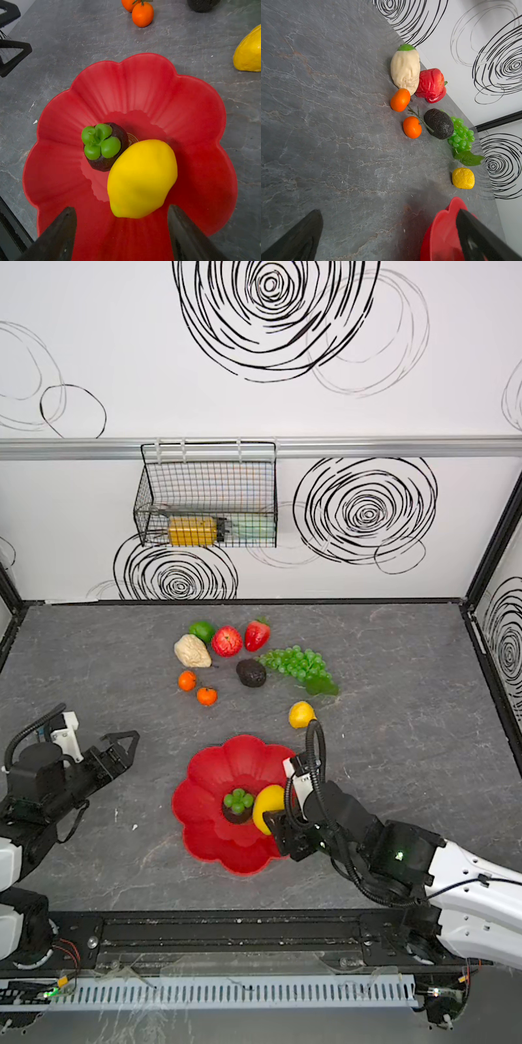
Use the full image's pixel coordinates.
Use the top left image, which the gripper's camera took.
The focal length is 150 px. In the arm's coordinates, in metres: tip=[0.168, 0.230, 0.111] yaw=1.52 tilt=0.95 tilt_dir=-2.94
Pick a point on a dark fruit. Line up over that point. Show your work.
Dark fruit: pixel (104, 147)
Going straight down, the gripper lands at: (137, 208)
Error right in the picture ≈ -0.031 m
Error up in the picture ≈ 0.058 m
Picture right, in the arm's axes = (cos(yaw), sin(yaw)) = (cos(1.52), sin(1.52)) = (0.051, 0.999)
Picture up, in the arm's axes = (-sin(yaw), cos(yaw)) = (-0.999, 0.051)
Move = error right × picture right + error up × picture up = -0.031 × (0.051, 0.999) + 0.058 × (-0.999, 0.051) = (-0.060, -0.028) m
Target = tip + move = (0.168, 0.230) + (-0.060, -0.028) = (0.108, 0.202) m
Distance to move = √((-0.060)² + (-0.028)²) = 0.066 m
Already lined up (within 0.02 m)? 0.066 ≥ 0.02, so no
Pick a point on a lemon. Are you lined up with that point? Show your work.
Lemon: pixel (140, 178)
Going straight down, the gripper lands at: (137, 208)
Error right in the picture ≈ 0.006 m
Error up in the picture ≈ 0.024 m
Picture right, in the arm's axes = (cos(yaw), sin(yaw)) = (cos(1.52), sin(1.52)) = (0.051, 0.999)
Picture up, in the arm's axes = (-sin(yaw), cos(yaw)) = (-0.999, 0.051)
Move = error right × picture right + error up × picture up = 0.006 × (0.051, 0.999) + 0.024 × (-0.999, 0.051) = (-0.024, 0.007) m
Target = tip + move = (0.168, 0.230) + (-0.024, 0.007) = (0.144, 0.237) m
Distance to move = √((-0.024)² + 0.007²) = 0.025 m
Lined up (within 0.02 m)? 0.025 ≥ 0.02, so no
